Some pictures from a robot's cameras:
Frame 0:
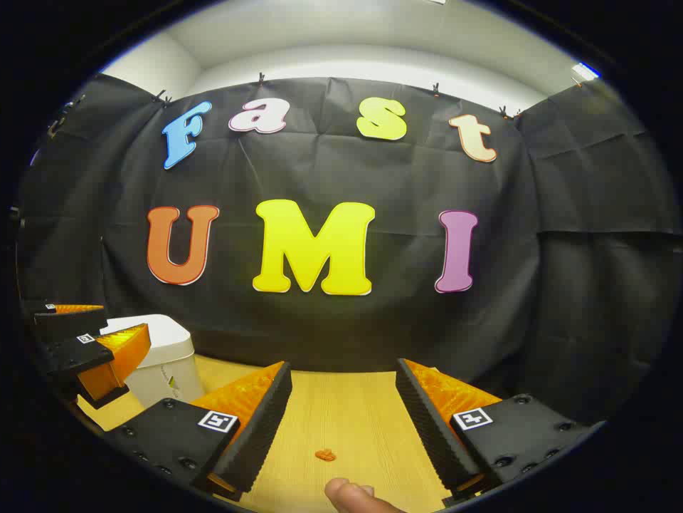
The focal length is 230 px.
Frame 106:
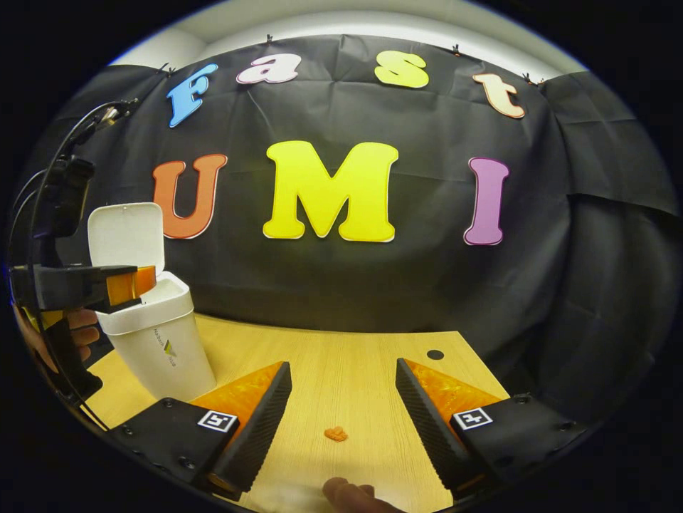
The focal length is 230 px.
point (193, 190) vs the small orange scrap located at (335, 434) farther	point (193, 190)
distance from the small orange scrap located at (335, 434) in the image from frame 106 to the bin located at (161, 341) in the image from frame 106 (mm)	383
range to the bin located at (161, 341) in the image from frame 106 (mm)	286
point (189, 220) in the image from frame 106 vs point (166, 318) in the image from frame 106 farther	point (189, 220) in the image from frame 106
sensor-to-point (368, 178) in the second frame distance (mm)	575
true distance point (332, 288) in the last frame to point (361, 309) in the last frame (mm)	123
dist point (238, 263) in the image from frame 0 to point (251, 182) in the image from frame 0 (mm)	312
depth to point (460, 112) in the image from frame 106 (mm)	520
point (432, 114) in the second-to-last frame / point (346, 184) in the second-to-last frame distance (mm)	551
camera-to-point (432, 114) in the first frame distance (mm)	721
